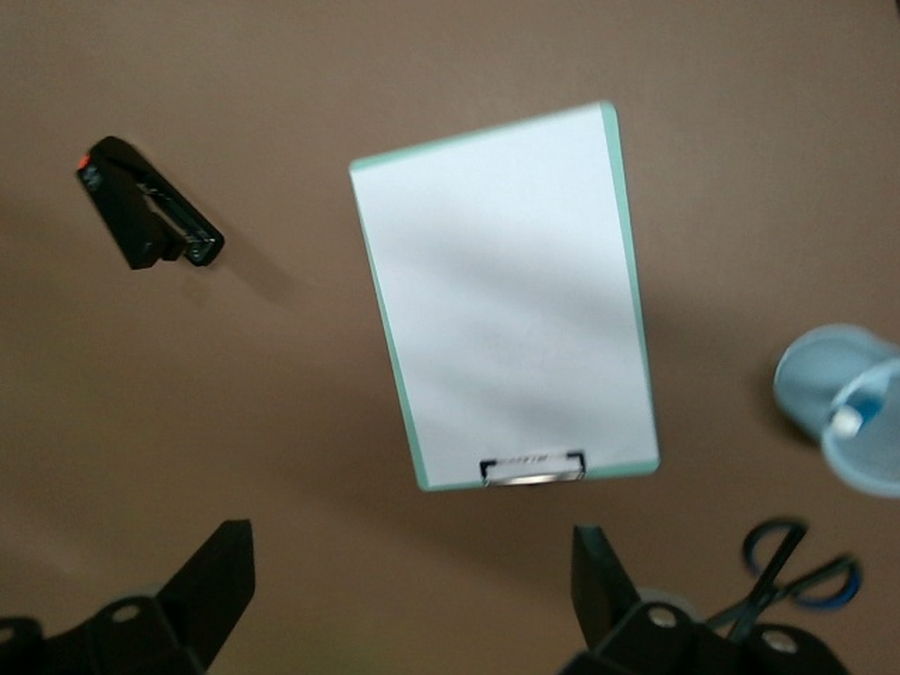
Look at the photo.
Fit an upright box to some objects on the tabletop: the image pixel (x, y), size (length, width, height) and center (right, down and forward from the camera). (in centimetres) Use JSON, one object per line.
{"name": "black stapler", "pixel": [149, 220], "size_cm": [12.8, 3.7, 8.9], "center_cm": [-26.8, -11.5, 47.0]}

